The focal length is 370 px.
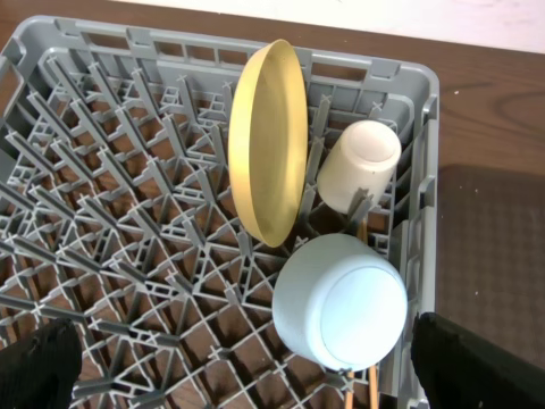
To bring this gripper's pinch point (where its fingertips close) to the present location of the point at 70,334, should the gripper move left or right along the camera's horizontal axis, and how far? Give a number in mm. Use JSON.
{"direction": "left", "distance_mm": 41}

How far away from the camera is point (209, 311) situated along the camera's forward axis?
0.384 meters

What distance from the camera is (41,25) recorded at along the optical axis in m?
0.430

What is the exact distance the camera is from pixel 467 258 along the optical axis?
0.423m

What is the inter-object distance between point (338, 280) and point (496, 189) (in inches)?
11.03

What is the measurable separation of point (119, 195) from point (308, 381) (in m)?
0.295

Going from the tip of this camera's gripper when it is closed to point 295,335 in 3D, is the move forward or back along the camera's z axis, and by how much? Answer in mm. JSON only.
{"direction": "forward", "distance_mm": 207}

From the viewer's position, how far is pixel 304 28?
560mm

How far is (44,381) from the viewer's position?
0.076 metres

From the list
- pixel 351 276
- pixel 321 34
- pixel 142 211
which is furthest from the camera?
pixel 321 34

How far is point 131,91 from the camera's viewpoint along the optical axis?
49.2cm

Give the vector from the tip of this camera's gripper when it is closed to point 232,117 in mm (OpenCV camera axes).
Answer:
(-21, -98, 176)

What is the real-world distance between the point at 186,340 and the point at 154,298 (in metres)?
0.056

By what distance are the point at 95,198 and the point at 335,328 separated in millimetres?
310

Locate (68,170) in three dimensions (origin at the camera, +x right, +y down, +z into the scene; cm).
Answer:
(-26.0, -4.3, 44.8)

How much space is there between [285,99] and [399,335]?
0.250m

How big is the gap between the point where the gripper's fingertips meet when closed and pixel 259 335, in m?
0.296

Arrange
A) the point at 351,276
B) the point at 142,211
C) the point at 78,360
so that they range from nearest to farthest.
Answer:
the point at 78,360, the point at 351,276, the point at 142,211

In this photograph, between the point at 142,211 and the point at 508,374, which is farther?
the point at 142,211

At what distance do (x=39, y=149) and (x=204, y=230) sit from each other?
248mm

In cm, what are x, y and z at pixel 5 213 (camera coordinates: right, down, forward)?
(-33.0, 1.1, 42.6)

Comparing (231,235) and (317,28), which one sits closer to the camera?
(231,235)

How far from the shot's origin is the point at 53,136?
1.508 ft

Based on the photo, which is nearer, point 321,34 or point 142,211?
point 142,211

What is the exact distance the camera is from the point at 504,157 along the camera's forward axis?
1.564ft

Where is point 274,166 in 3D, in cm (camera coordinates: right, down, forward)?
(0.1, -3.9, 38.5)

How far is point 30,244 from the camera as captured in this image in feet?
1.224
